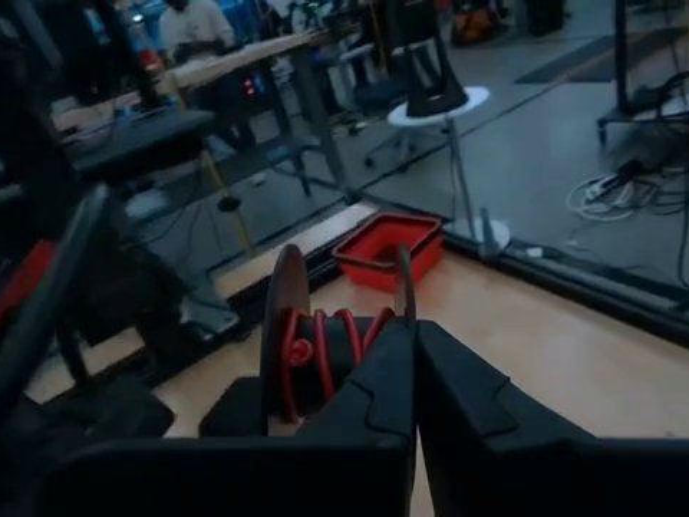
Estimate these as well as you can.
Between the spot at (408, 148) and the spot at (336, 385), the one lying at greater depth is the spot at (408, 148).
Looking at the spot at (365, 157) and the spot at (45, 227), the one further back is the spot at (365, 157).
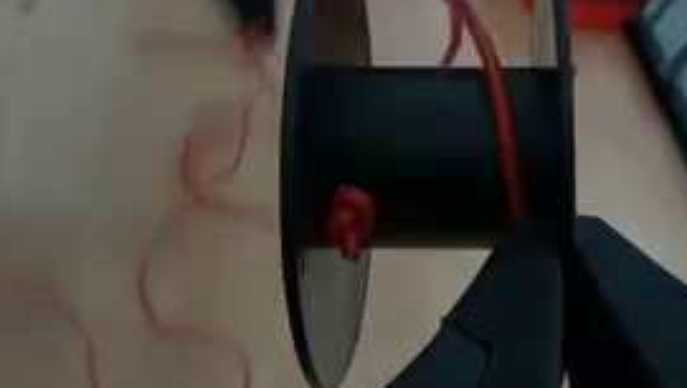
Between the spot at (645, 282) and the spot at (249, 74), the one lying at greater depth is the spot at (249, 74).
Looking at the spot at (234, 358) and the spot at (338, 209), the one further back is the spot at (234, 358).
